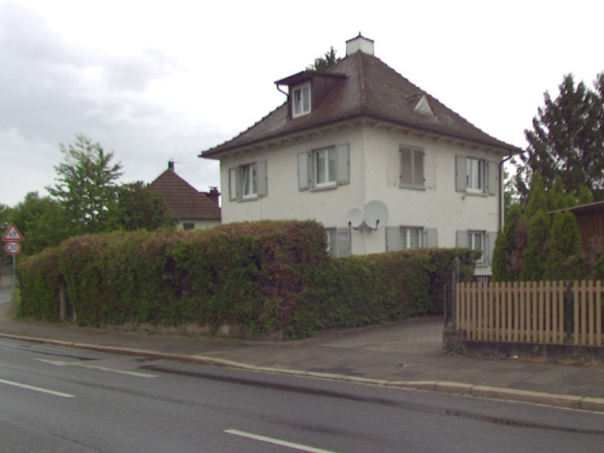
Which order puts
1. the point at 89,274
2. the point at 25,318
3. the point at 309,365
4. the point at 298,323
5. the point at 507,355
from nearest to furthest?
the point at 507,355 → the point at 309,365 → the point at 298,323 → the point at 89,274 → the point at 25,318

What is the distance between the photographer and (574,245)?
10.4 meters

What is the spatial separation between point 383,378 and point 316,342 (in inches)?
175

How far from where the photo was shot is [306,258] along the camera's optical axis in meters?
14.2

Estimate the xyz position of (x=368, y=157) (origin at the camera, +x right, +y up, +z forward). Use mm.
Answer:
(2163, 2113, 20590)

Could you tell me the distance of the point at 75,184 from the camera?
32.4 meters

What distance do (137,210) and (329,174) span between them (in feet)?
48.9

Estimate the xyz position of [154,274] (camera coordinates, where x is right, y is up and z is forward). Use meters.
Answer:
(-3.81, -1.23, 16.94)

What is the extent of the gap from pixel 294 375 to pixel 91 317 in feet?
40.6

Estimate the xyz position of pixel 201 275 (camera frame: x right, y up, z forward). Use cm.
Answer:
(-237, -114, 1540)

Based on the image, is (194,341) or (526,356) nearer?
(526,356)

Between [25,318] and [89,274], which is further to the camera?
[25,318]

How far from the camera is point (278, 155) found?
77.8 ft

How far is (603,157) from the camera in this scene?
141 feet

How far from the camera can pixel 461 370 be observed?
9305mm

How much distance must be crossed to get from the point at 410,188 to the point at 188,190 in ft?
100

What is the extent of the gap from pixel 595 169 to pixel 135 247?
118 ft

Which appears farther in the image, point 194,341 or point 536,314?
point 194,341

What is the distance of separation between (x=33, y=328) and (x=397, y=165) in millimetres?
14176

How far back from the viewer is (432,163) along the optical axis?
74.0 feet

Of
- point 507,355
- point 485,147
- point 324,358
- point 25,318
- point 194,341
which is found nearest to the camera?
point 507,355

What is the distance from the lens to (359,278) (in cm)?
1543

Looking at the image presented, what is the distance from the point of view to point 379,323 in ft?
52.9
